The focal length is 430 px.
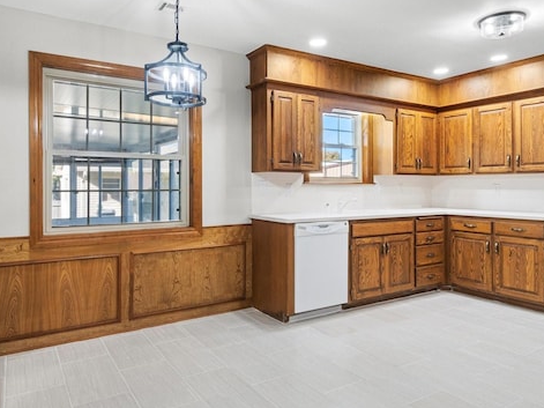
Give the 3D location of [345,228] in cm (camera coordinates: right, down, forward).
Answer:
(72, 23, 420)

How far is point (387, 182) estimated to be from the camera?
5.45 m

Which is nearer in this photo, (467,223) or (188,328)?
(188,328)

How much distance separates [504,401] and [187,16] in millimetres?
3355

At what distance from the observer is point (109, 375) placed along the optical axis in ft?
9.42

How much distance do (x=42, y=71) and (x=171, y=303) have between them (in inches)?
87.3

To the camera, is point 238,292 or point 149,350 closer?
point 149,350

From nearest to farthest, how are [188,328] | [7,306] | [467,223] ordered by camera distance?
[7,306], [188,328], [467,223]

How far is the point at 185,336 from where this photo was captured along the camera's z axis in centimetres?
356

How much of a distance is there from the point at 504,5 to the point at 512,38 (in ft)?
2.73

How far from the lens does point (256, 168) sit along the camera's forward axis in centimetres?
427

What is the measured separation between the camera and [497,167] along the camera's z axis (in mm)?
4830

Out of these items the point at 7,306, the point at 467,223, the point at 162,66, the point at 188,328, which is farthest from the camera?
the point at 467,223

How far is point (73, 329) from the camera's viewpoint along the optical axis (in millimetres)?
3450

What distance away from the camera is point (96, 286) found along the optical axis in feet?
11.6

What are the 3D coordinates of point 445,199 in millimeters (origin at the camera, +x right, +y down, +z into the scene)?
(2309, -68, 5774)

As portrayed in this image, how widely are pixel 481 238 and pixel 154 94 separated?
377 centimetres

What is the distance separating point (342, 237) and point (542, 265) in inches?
74.8

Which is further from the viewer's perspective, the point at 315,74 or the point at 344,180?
the point at 344,180

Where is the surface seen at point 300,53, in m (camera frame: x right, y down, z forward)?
(0.28, -1.49, 4.17)

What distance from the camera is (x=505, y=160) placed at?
4745mm

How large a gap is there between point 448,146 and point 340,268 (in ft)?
7.77

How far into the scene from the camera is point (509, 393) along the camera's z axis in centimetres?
261
